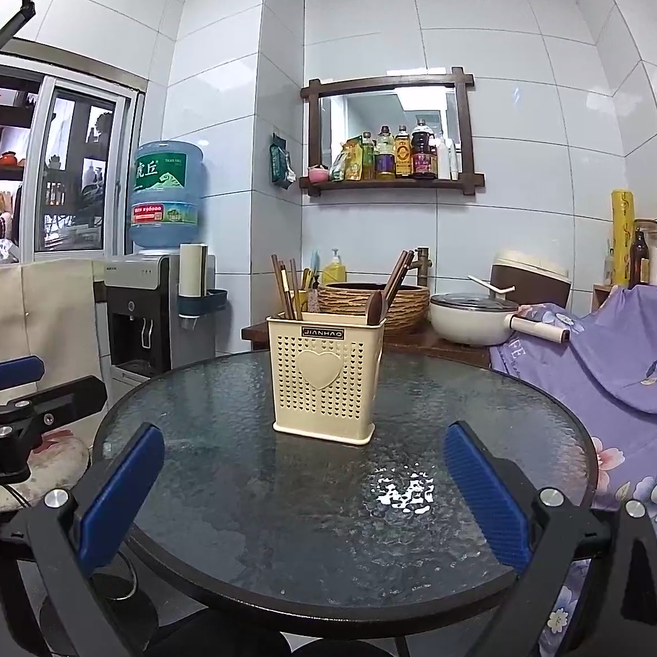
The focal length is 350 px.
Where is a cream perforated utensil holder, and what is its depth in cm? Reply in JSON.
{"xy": [325, 359], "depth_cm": 42.1}
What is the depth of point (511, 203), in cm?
114.3
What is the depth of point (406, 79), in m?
1.171
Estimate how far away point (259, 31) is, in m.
1.038
